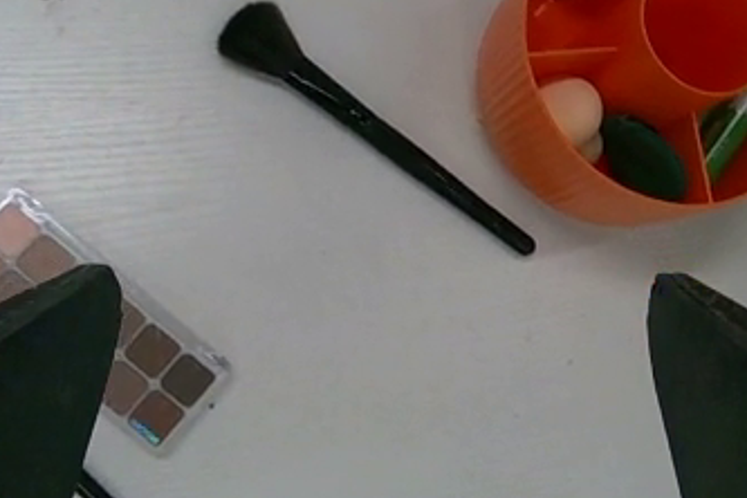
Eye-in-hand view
If you listed the objects in the order a Hebrew reader scans a line, which comes last, the eyeshadow palette or the dark green compact?
=> the eyeshadow palette
Would a gripper nudging the sponge straight to the image's closest side edge push it right or left?
=> right
Does a leftward nudge carry the sponge toward the centre or away from the centre of the image?
=> toward the centre
To push the eyeshadow palette toward the dark green compact, should I put my hand on the left or right side of the eyeshadow palette, as seen from the camera?
=> left
Would the green tube survive a crop that discards the left half of the image?
=> yes
In normalised coordinates running from -1 at the left edge to +1 at the right edge, is the green tube's horizontal coordinate positive or negative?
=> positive
